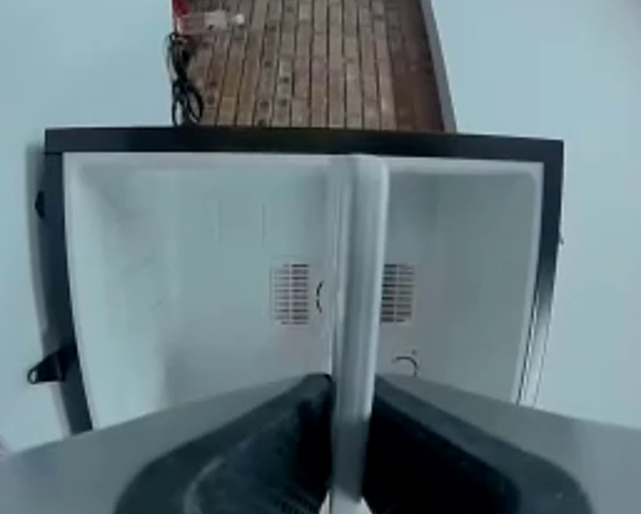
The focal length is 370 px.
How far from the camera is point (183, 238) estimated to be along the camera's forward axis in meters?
0.503

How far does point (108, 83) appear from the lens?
0.406 meters

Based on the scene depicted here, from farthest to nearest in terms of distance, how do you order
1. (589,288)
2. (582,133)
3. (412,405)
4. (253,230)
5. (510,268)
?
(582,133)
(589,288)
(253,230)
(510,268)
(412,405)

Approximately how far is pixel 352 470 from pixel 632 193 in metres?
1.374

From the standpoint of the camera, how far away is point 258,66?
123.9cm

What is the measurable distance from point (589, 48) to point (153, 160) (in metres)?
1.657

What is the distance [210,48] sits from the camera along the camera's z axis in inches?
49.15

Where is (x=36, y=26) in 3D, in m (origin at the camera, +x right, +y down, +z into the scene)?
(-0.269, -0.202, 0.263)

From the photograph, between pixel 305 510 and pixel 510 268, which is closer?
pixel 305 510

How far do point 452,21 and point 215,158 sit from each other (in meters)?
1.281

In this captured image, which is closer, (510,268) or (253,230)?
(510,268)

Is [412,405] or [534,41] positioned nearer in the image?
[412,405]

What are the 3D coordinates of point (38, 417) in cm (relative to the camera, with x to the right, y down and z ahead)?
(-26.5, 16.0, 30.8)

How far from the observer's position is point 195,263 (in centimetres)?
51.1

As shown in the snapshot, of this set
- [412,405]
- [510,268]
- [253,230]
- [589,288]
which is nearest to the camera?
[412,405]

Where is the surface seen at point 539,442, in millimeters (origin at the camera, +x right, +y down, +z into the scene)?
(46, 41, 71)

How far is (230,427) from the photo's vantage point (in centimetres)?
8.5

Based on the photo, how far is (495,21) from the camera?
3.773 ft

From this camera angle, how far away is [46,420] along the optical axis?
31.8 centimetres

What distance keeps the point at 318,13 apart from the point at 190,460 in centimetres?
163.2

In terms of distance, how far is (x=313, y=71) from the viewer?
4.089ft

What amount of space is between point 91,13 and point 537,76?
132.0cm

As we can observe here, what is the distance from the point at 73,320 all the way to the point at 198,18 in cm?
119.8
